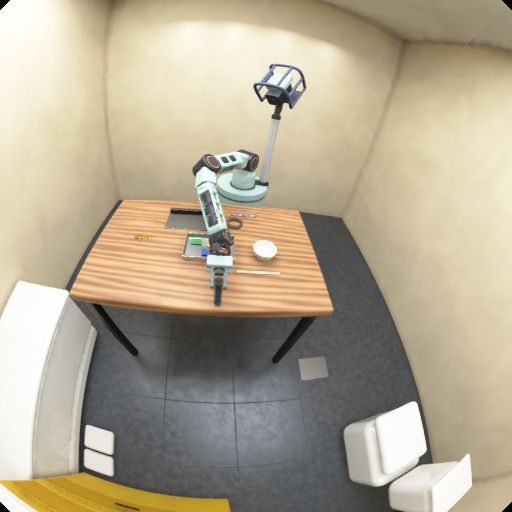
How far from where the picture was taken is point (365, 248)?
94.00 inches

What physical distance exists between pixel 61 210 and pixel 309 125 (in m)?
2.616

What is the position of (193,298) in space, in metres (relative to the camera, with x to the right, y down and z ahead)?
(-0.227, 0.154, 0.744)

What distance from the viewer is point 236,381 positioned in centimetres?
125.7

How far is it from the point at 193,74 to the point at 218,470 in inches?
124.98

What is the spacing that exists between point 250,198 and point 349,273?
146.2cm

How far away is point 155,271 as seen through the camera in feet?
2.606

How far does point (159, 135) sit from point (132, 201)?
135.0 centimetres

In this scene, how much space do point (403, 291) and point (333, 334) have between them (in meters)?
0.848

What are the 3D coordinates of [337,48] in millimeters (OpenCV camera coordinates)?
(831, -2115, 1328)

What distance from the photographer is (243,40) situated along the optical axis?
129.4 centimetres

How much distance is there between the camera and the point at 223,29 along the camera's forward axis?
118.4 centimetres

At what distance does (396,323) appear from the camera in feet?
5.722

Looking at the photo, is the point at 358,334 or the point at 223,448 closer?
the point at 223,448

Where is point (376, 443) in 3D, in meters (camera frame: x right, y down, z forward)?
(0.675, 1.051, 0.730)

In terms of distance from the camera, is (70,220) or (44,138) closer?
(44,138)

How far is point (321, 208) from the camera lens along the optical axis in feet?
9.311

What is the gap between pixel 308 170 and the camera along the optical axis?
2.416 metres

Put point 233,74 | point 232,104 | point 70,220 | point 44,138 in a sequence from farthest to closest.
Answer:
point 232,104
point 233,74
point 70,220
point 44,138

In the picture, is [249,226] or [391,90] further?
[391,90]

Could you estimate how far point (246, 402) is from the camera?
116.3 centimetres

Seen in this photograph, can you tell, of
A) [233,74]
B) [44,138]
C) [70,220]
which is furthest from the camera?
[233,74]

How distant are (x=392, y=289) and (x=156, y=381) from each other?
2.240 metres
